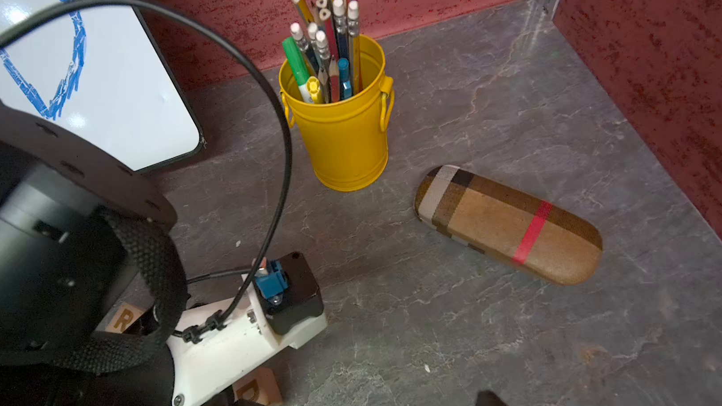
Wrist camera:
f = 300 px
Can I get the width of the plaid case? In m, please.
Approximately 0.060m.

